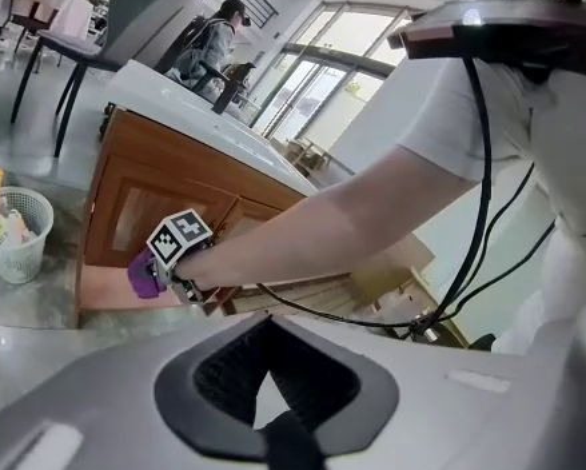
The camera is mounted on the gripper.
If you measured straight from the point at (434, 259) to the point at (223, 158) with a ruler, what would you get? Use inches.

101.6

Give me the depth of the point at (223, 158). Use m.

0.352

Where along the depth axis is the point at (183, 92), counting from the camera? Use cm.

46.0

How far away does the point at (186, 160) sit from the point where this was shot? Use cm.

31.0

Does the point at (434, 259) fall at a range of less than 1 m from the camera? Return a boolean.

false

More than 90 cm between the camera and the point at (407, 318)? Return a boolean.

true

